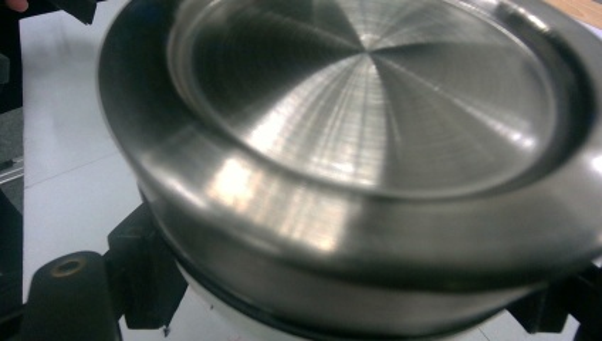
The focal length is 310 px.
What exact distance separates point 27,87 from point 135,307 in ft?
0.982

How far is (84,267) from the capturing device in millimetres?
61

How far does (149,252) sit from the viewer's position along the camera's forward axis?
0.225 feet

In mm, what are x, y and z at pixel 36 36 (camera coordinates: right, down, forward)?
(-267, -137, 310)

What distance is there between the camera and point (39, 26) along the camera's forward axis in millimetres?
320

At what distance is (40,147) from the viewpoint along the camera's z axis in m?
0.229

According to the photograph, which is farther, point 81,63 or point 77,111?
point 81,63

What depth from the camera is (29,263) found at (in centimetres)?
17.8

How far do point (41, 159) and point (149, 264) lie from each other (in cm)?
21.9

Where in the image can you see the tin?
(369, 134)

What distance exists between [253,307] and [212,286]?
0.011 m

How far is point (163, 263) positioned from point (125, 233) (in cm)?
1.2

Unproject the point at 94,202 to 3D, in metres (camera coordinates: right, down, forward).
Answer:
(-0.135, 0.020, 0.201)

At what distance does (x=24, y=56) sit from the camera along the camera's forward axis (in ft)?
0.959

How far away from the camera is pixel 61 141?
0.232 meters

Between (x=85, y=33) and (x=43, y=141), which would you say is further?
(x=85, y=33)

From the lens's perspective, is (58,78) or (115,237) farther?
(58,78)

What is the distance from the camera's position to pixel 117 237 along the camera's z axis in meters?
0.067
